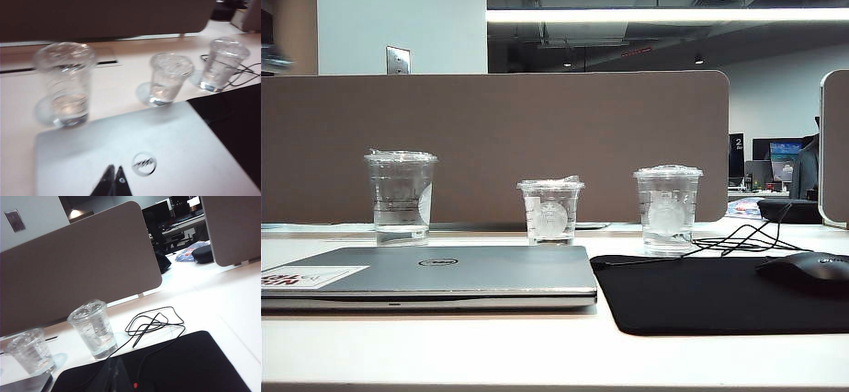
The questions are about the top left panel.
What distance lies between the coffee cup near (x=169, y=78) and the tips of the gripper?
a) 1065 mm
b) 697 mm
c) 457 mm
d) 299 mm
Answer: d
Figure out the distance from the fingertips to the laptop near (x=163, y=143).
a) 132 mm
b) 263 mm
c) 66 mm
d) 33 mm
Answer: b
